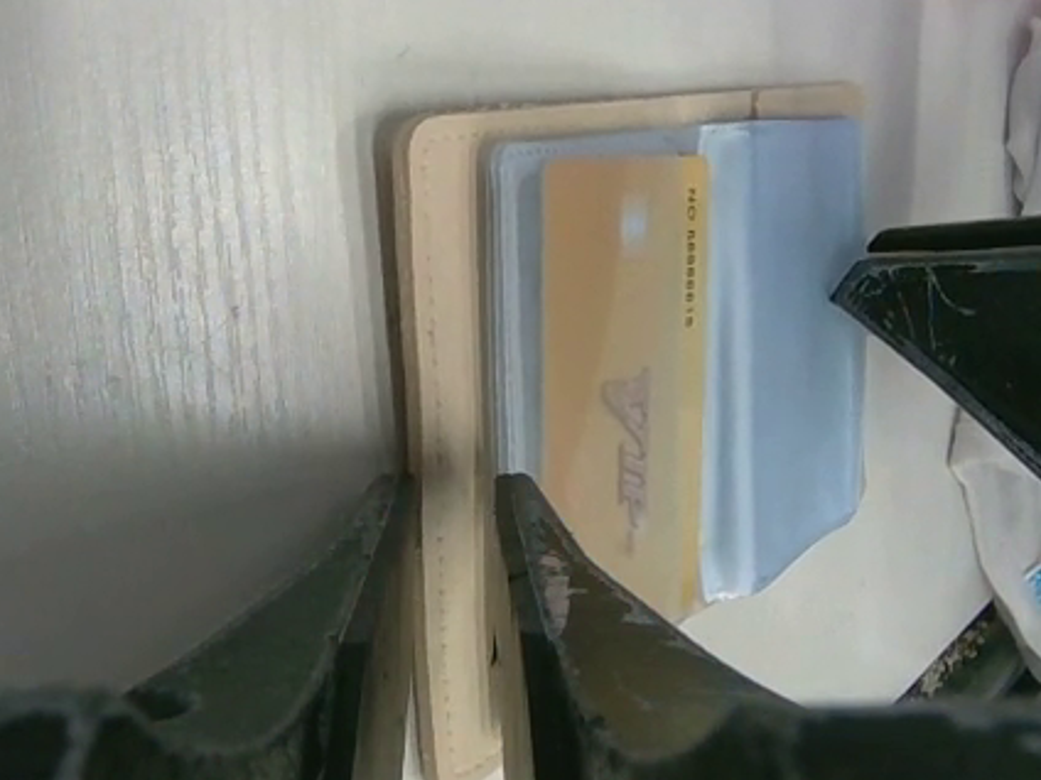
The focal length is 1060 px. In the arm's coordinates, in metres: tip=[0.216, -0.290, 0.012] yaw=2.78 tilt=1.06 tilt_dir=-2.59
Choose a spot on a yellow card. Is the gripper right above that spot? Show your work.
Yellow card: at (624, 202)
Going straight down, the gripper lands at: (429, 491)
Gap right in the image ~ 0.039 m
Gap up in the image ~ 0.041 m
Image right, in the arm's axes = (cos(yaw), sin(yaw)) = (cos(2.78), sin(2.78)) = (-0.935, 0.354)
Image up, in the arm's axes = (-sin(yaw), cos(yaw)) = (-0.354, -0.935)
Move = gap right * image right + gap up * image up = 0.039 * (-0.935, 0.354) + 0.041 * (-0.354, -0.935) = (-0.051, -0.025) m
New position = tip + move = (0.216, -0.290) + (-0.051, -0.025) = (0.165, -0.315) m
Distance to move = sqrt((-0.051)**2 + (-0.025)**2) = 0.057 m
Lined up (within 0.02 m)? 0.057 >= 0.02, so no
